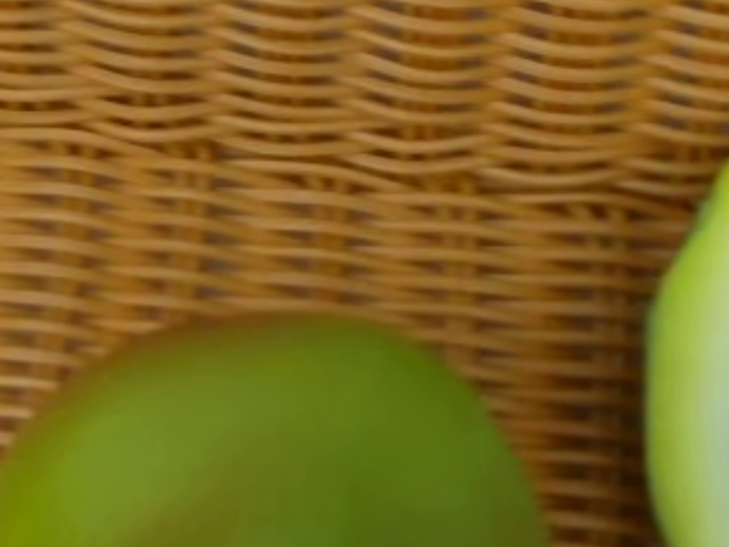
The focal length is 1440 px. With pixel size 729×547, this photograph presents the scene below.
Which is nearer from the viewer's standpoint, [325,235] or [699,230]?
[699,230]

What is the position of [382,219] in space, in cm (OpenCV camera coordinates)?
(0.3, -1.0, 26.2)

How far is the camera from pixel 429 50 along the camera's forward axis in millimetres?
242

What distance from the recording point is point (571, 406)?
0.833ft

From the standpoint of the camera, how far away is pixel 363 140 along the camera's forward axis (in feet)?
0.843

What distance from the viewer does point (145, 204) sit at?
0.259 meters

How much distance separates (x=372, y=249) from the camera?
0.853 feet

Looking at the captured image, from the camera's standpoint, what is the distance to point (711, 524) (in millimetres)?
215

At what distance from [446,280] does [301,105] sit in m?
0.040

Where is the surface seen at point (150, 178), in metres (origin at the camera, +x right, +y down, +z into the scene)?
(-0.039, -0.017, 0.260)

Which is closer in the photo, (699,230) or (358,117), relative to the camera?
(699,230)

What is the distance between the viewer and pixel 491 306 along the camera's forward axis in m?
0.258

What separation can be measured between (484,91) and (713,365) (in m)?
0.061

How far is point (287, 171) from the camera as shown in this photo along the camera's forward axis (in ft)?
0.861

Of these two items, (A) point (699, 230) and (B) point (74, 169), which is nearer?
(A) point (699, 230)

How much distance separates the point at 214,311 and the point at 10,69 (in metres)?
0.056

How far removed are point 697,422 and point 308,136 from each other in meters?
0.084

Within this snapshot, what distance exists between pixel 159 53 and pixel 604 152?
79 mm

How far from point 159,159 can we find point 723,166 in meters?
0.099

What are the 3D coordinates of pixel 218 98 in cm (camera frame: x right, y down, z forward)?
(-2.6, -3.1, 25.3)

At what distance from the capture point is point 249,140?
26.0 centimetres
